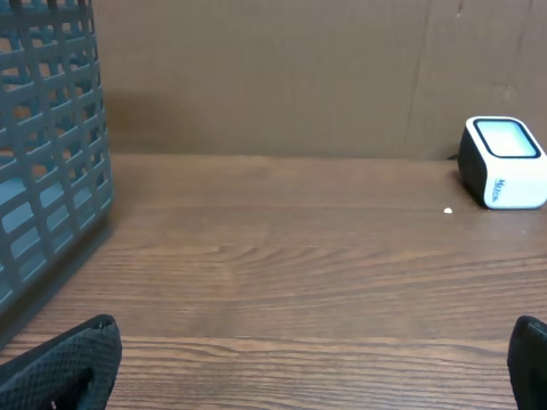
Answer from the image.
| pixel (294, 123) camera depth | 60.8 cm |
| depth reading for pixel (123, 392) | 26.6 cm |
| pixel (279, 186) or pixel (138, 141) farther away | pixel (138, 141) |
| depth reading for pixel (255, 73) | 57.6 cm |
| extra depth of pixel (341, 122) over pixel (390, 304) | 27.5 cm |
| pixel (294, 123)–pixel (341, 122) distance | 7.6 cm |
